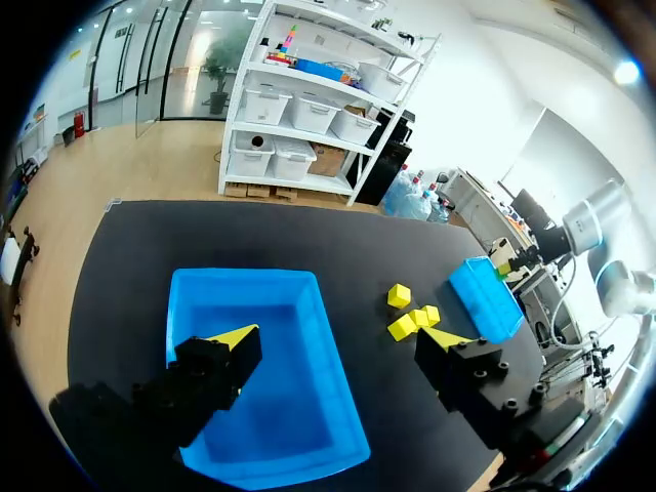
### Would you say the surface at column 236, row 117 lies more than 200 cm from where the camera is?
No

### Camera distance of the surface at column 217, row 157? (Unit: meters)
1.63 m

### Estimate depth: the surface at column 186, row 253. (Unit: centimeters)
27 cm

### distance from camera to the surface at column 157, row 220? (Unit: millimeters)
276 mm

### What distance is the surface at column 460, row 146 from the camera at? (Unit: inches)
88 in

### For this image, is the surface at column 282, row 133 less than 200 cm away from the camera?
Yes

